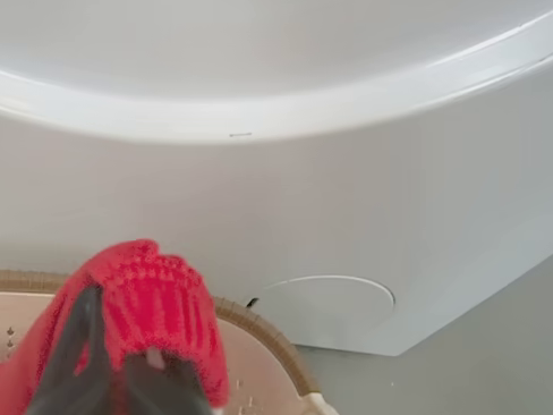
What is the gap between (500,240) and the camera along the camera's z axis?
35.3 centimetres

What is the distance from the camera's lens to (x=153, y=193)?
0.274m

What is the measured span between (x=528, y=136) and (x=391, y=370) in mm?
266

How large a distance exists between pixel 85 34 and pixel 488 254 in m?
0.266

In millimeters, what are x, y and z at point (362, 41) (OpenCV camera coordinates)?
(34, -67, 238)

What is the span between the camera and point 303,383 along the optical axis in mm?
293

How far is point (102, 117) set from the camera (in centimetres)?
23.5

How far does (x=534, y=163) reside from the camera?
11.61 inches

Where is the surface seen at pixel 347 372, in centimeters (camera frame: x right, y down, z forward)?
(5.4, 13.2, 46.8)

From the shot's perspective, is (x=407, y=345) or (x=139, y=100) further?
(x=407, y=345)

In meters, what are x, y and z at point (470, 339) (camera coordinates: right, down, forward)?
(0.166, 0.117, 0.542)

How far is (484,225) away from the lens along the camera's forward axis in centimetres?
33.6

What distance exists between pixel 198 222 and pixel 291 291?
0.341 feet

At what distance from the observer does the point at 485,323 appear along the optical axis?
56.1cm

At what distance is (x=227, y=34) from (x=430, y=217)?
15.7 centimetres

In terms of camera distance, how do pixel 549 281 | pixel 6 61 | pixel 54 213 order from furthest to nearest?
pixel 549 281 → pixel 54 213 → pixel 6 61

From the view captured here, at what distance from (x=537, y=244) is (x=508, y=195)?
2.43 inches

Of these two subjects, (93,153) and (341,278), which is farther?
(341,278)

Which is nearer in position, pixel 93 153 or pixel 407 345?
pixel 93 153

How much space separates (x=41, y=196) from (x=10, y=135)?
0.046 m

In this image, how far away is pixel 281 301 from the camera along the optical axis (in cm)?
38.8

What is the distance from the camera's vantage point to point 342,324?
43.0 centimetres

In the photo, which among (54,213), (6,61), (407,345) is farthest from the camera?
(407,345)
